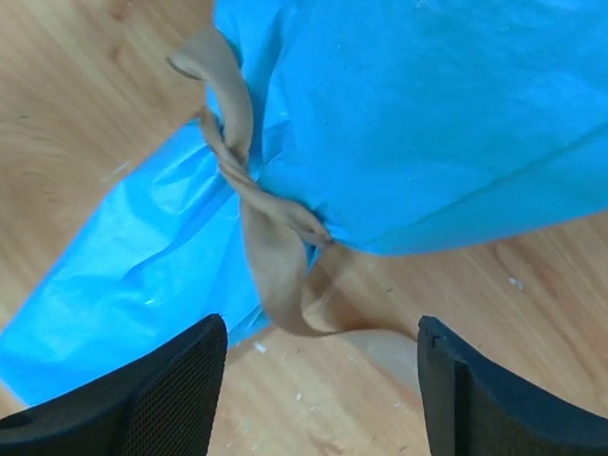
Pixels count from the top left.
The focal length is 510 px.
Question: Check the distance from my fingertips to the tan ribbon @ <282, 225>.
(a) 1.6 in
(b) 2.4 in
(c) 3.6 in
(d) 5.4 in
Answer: (c)

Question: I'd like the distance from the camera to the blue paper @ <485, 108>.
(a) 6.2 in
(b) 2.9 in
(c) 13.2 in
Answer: (a)

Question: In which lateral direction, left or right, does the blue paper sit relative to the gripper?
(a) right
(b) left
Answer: (a)

